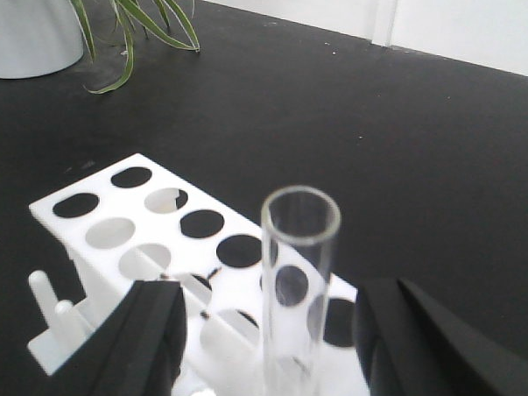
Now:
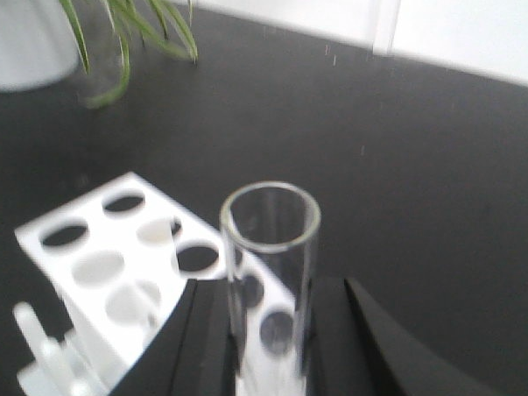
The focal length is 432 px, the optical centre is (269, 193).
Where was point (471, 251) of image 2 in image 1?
[464, 230]
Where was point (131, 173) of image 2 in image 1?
[137, 155]
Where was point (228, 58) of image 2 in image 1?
[229, 49]
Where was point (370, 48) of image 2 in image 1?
[370, 38]
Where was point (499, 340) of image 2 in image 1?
[489, 311]
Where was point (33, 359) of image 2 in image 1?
[45, 327]
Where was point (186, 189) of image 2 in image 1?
[190, 172]
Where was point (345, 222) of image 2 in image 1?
[343, 203]
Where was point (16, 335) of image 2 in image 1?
[28, 306]
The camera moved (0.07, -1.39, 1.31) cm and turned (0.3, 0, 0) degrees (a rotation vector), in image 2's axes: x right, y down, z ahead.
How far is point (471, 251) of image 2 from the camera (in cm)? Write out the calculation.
In image 1: (464, 230)
Lens distortion: small
Without the rotation = (464, 230) rotated by (-0.3, 0, 0) degrees = (464, 232)
Shift in y = 232 - 251 = -19 px
Pixels from centre = 232 - 193 = 39 px
Depth = (focal length × move down - pixels from centre × move ahead) / shift = (432 × (-1.39) - 39 × 1.31) / (-19) = (-600.48 - 51.09) / (-19) = -651.57 / (-19) = 34.3 cm
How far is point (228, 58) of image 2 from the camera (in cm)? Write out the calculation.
In image 1: (229, 49)
Lens distortion: small
Without the rotation = (229, 49) rotated by (-0.3, 0, 0) degrees = (229, 52)
Shift in y = 52 - 58 = -6 px, too small to triangulate
Depth ≈ 67.3 cm
